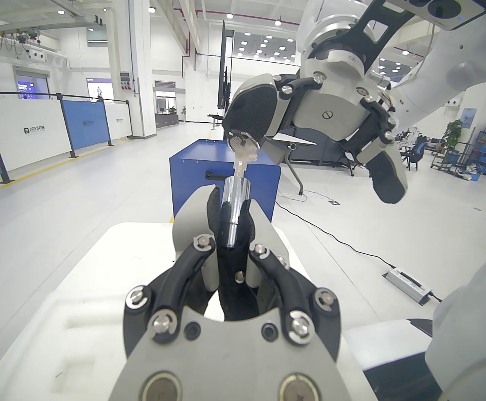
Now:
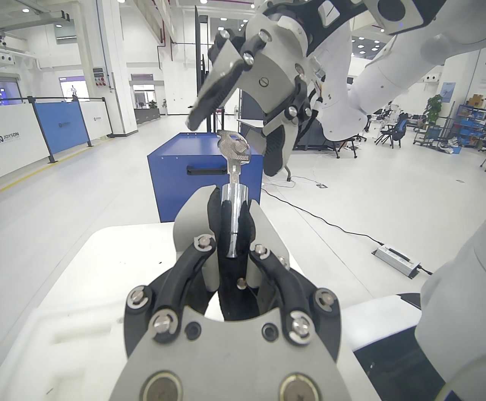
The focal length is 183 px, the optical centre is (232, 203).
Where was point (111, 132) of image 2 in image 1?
[131, 133]
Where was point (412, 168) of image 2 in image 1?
[428, 191]
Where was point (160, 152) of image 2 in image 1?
[181, 155]
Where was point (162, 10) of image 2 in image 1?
[190, 22]
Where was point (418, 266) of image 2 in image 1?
[430, 293]
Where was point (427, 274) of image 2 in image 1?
[437, 301]
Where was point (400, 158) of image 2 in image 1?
[416, 181]
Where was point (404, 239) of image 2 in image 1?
[416, 263]
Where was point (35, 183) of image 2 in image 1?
[54, 176]
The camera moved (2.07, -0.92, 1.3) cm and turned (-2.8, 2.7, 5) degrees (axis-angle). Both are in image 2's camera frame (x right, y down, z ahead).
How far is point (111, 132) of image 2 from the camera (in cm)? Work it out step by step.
In image 1: (131, 133)
Lens distortion: small
With the camera's turn undone = (131, 133) rotated by (2.8, -2.7, -5) degrees = (111, 130)
Parallax in y = 130 − 132 = -2 px, too small to triangulate
Depth by eye ≈ 533.1 cm
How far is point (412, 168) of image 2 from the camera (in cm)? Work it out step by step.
In image 1: (428, 191)
Lens distortion: too large to triangulate
Depth by eye ≈ 339.6 cm
